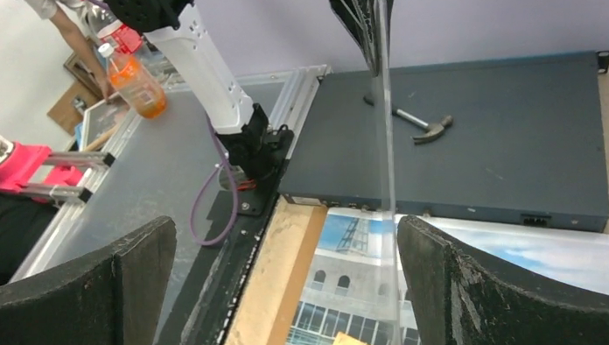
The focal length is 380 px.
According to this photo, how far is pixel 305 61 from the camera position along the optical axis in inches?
34.34

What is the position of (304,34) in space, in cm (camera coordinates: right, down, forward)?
(0.0, -29.2, 81.3)

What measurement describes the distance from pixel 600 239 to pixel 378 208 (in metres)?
0.271

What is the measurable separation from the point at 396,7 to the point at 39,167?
1.015 meters

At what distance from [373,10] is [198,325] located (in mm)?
514

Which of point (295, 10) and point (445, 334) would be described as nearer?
point (445, 334)

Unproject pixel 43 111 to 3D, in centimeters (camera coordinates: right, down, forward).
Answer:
(-180.4, -42.0, 254.1)

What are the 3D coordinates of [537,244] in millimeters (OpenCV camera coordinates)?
(290, 90, 478)

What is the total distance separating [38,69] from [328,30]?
260.2 centimetres

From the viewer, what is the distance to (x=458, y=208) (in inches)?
20.25

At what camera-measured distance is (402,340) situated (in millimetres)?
466

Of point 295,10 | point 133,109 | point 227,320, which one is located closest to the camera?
point 227,320

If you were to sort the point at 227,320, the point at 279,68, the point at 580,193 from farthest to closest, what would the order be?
the point at 279,68, the point at 227,320, the point at 580,193

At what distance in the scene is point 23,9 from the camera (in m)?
2.467

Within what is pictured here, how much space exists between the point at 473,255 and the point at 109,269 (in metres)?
0.093

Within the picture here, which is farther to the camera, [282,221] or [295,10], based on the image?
[295,10]

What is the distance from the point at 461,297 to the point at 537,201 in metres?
0.450

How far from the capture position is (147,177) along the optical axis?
85.9 centimetres

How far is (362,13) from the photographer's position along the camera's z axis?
27.8 centimetres

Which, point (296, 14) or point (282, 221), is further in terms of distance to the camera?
point (296, 14)

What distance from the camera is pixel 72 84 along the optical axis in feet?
8.997

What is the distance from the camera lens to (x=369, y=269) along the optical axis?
1.769ft

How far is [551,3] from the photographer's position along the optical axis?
61.8 cm
